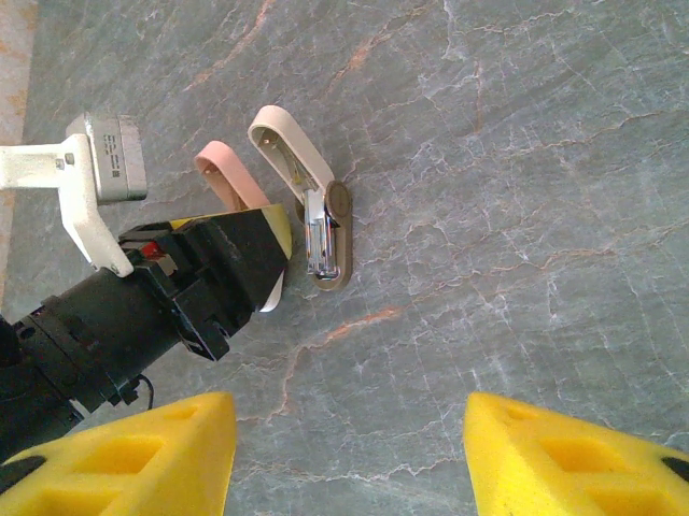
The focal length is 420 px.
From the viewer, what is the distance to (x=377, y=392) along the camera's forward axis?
0.792 feet

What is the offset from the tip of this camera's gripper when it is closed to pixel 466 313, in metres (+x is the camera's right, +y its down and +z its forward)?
(0.061, -0.004, 0.126)

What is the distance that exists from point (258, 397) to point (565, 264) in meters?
0.210

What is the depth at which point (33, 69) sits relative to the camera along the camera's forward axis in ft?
1.892

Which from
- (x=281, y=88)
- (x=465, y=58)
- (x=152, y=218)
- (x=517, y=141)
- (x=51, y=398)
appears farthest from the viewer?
(x=152, y=218)

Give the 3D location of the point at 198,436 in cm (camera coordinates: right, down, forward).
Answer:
(-2.6, 3.2, 7.2)

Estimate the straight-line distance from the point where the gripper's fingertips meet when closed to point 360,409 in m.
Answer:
0.163

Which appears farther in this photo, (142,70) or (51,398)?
(142,70)

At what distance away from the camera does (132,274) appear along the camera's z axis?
21.2cm

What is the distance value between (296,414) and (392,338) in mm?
86

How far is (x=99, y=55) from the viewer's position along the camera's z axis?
477 millimetres

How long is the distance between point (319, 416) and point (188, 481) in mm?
203

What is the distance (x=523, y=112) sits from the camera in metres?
0.215

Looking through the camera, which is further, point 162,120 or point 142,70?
point 142,70

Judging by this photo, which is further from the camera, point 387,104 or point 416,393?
point 387,104

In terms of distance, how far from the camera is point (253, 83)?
0.330 meters

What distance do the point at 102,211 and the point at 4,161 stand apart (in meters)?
0.253

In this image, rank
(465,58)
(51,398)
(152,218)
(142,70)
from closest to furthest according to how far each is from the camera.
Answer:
(51,398) < (465,58) < (152,218) < (142,70)

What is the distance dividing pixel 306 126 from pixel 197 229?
0.118 meters

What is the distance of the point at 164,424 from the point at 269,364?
0.219m

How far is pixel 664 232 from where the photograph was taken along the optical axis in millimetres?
178

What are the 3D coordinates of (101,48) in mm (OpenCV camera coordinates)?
(-282, -235, 476)

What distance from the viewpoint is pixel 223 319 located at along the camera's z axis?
0.222 metres

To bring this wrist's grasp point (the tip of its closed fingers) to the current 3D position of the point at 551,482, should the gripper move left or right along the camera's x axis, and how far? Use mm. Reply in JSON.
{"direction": "right", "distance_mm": 28}

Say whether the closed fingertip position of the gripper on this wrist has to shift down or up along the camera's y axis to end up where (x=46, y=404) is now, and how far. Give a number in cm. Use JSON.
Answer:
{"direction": "down", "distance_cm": 3.0}

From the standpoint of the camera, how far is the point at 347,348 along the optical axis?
0.839 ft

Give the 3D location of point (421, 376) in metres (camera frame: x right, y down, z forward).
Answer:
(0.039, 0.067, 0.229)
